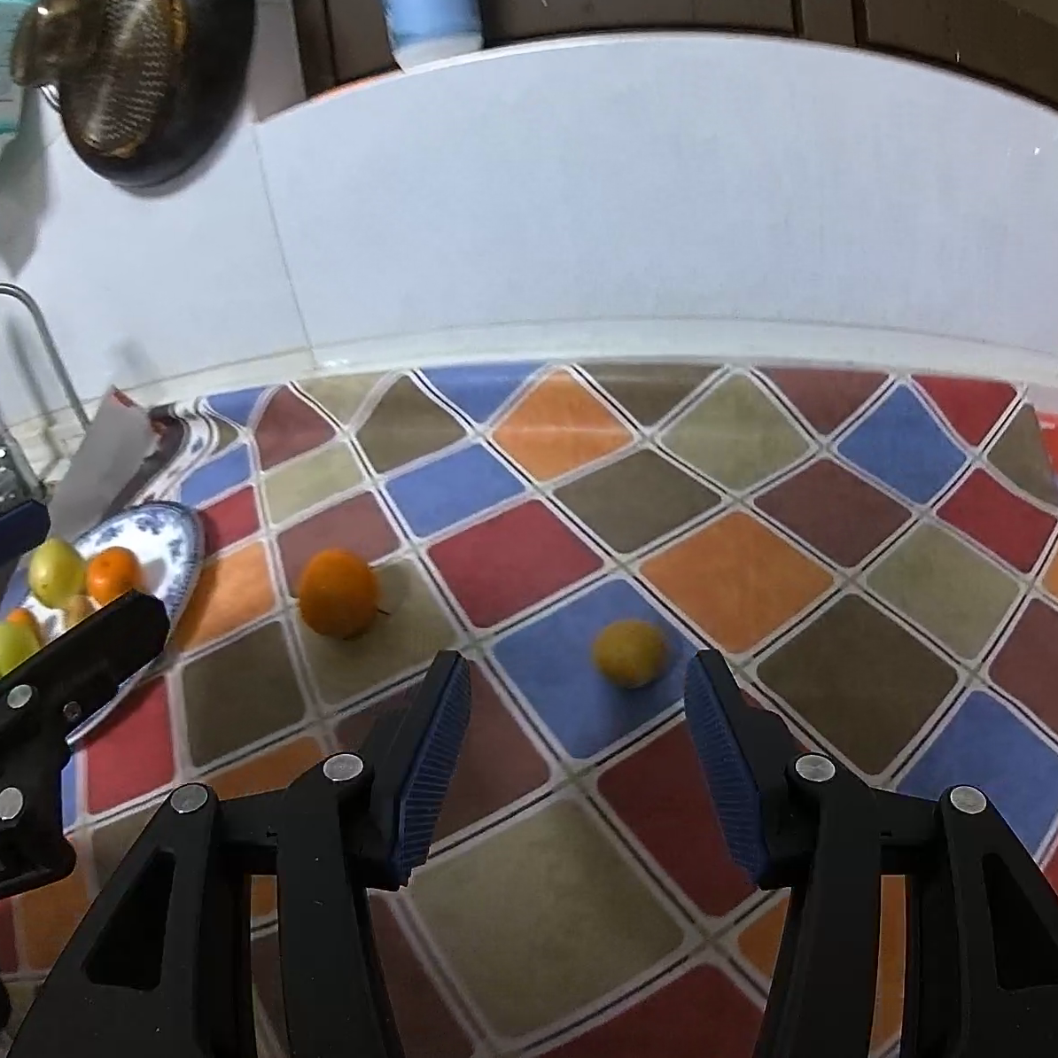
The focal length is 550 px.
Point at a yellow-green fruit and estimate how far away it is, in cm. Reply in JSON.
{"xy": [631, 648], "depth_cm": 19.4}
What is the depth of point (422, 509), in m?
0.304
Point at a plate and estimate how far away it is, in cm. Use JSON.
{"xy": [163, 535], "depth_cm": 29.8}
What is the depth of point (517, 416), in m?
0.345
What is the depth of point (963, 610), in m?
0.208
